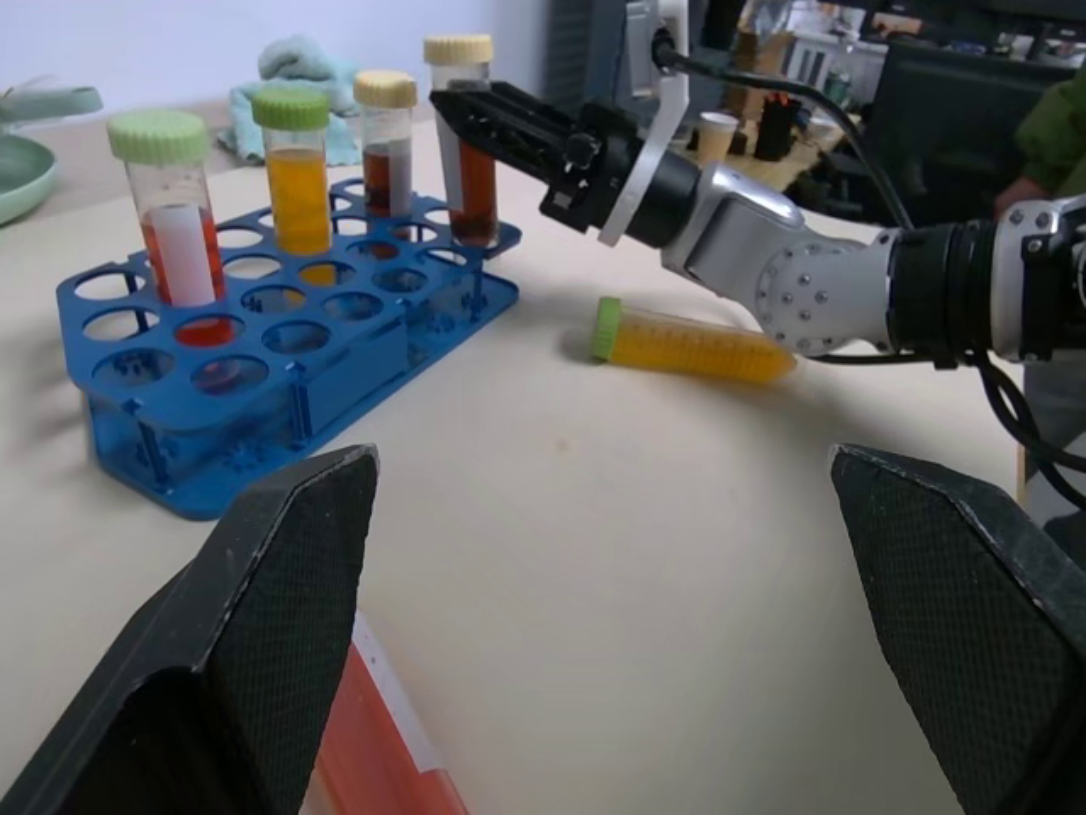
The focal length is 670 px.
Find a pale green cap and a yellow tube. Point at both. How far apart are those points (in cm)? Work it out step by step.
Pale green cap: pixel (145, 136), depth: about 24.3 cm
Yellow tube: pixel (635, 338), depth: about 36.5 cm
Gap in the image plane: about 20.7 cm
Depth gap = 36.5 - 24.3 = 12.2 cm
Distance = sqrt(gap in the image plane^2 + depth gap^2) = sqrt(20.7^2 + 12.2^2) = 24.0 cm
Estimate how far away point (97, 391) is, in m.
0.242
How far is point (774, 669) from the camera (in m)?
0.225
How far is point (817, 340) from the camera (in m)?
0.325
